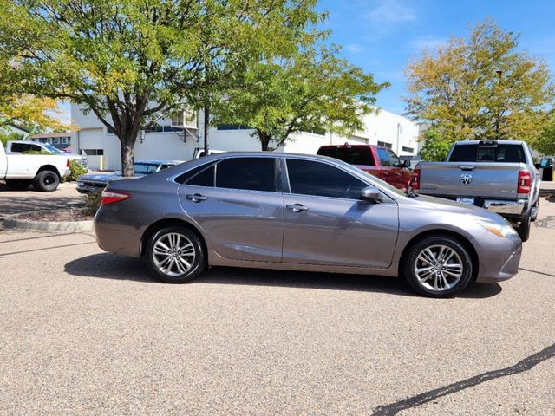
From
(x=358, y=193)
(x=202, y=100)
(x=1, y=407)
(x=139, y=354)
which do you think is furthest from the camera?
(x=202, y=100)

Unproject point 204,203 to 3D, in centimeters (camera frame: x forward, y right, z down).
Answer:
(519, -86, -6)

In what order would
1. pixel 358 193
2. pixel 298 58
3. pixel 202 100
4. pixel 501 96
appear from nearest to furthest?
pixel 358 193 < pixel 202 100 < pixel 298 58 < pixel 501 96

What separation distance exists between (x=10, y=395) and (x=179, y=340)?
1.22 meters

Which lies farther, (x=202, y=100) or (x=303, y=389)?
(x=202, y=100)

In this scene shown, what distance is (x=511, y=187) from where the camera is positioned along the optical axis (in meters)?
7.38

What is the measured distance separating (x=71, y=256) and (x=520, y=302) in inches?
231

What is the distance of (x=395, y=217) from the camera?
489 centimetres

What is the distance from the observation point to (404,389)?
2912 mm

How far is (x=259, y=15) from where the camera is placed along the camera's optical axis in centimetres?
917

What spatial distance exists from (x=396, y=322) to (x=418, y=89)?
86.6 ft

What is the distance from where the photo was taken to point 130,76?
7754mm

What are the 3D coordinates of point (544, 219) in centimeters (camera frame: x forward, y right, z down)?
(1237, 744, 33)

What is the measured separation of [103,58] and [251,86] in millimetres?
3407

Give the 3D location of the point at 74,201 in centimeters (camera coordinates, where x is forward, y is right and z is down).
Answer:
(1355, -621, -20)

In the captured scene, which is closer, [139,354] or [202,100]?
[139,354]

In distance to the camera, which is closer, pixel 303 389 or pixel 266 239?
pixel 303 389

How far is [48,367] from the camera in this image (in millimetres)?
3109

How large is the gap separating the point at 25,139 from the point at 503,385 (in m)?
55.4

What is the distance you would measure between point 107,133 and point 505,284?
137 ft

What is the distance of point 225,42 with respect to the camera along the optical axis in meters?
8.80

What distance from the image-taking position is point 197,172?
17.7 ft

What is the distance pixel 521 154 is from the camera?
30.7 ft
